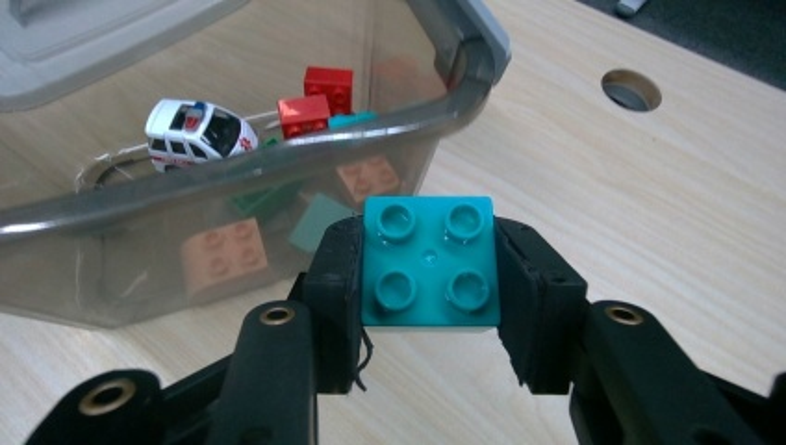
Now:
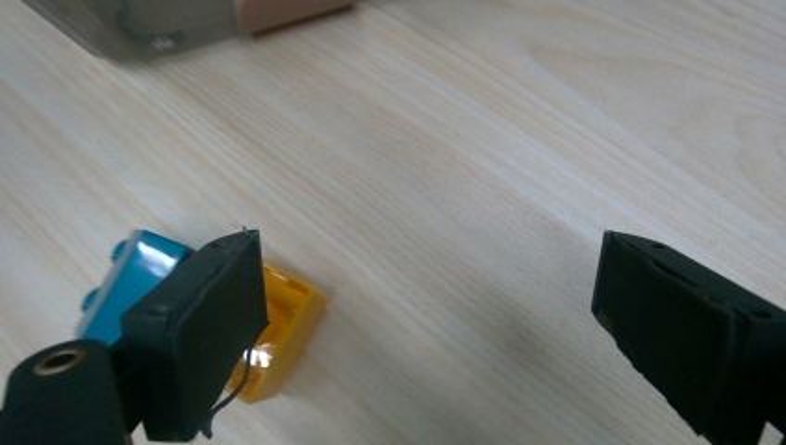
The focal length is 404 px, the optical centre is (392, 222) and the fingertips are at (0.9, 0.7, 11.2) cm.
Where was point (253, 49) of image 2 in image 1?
[197, 312]
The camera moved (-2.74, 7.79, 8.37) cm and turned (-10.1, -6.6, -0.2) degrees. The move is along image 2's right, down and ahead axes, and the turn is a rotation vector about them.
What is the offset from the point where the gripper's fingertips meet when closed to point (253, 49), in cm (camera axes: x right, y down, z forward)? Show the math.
In image 1: (197, 312)
Lens distortion: small
Without the rotation = (197, 312) rotated by (10.1, 6.6, 0.2) degrees = (255, 236)
Parallax in y = 236 − 49 = 187 px
Pixels from centre = 236 − 222 = 14 px
Depth = (focal length × move down − pixels from centre × move ahead) ÷ parallax = (404 × 7.79 − 14 × 8.37) ÷ 187 = (3147.16 − 117.18) ÷ 187 = 3029.98 ÷ 187 = 16.2 cm
Right of the camera = (x − centre x) × depth ÷ focal length = (253 − 392) × 16.2 ÷ 404 = -5.6 cm
Down from the camera = (y − centre y) × depth ÷ focal length = (49 − 222) × 16.2 ÷ 404 = -6.9 cm
From the fingertips = (right, down, depth) − fingertips = (-5.6, -6.9, 16.2) − (0.9, 0.7, 11.2) = (-6.5, -7.6, 5.0) cm
Would closing now pinch that exact spot? no
